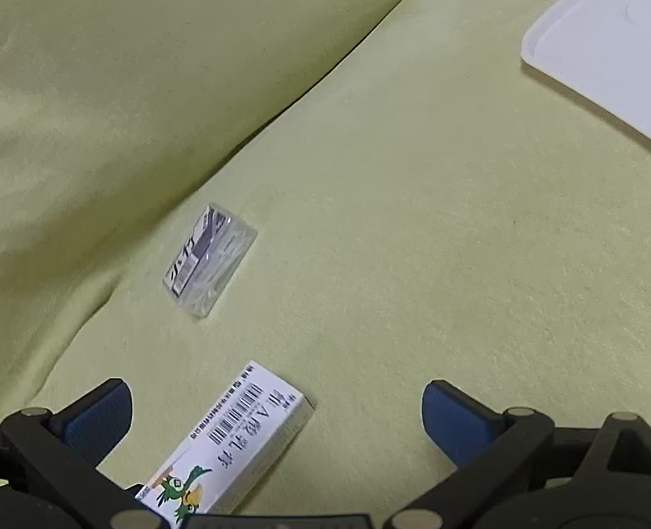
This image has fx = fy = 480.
**Give me the direct distance from the spot at column 186, row 107 to the spot at column 199, row 226. I need it in metres.**
Approximately 0.159 meters.

**quick q: the spot at column 74, row 221 under 0.2 meters from the cam?**
No.

**Tell me the distance between the camera and the spot at column 27, row 396. I need it in metres.**
Approximately 0.456 meters.

**Hey, which is nearer the camera, the spot at column 199, row 226 or the spot at column 507, row 462?**
The spot at column 507, row 462.

**farther from camera: the spot at column 76, row 29 or the spot at column 186, row 107?**
The spot at column 186, row 107.

**Where along the depth axis is the spot at column 48, row 125, counting from the camera in metres?**
Approximately 0.398 meters.

**Please compute the straight-line distance between the spot at column 27, row 396 and the spot at column 76, row 29. I need it in metres.**
Approximately 0.403 meters.

**How far apart are the spot at column 507, row 462 and the spot at column 48, row 125 in real space, point to point in metres?**
Approximately 0.475 meters.

